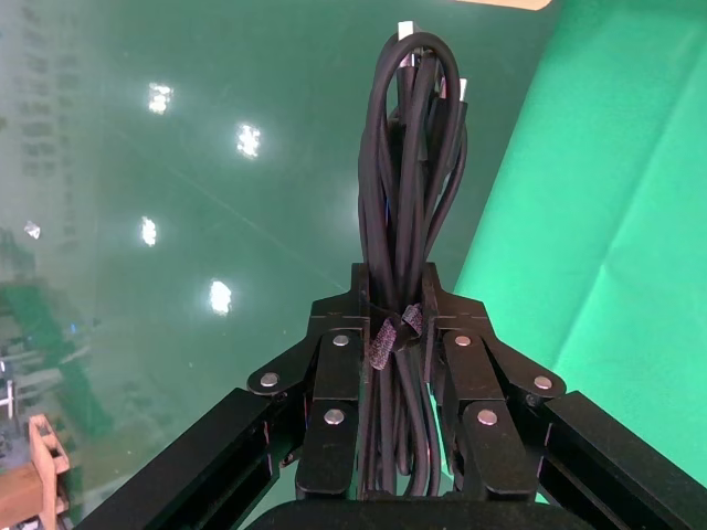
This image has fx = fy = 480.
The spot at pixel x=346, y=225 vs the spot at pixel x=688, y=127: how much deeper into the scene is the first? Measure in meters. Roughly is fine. 0.23 metres
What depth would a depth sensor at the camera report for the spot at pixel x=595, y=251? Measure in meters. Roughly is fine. 0.39 metres
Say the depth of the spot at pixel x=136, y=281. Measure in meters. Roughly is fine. 0.97 metres
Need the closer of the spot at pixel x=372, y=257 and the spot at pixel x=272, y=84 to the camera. the spot at pixel x=372, y=257
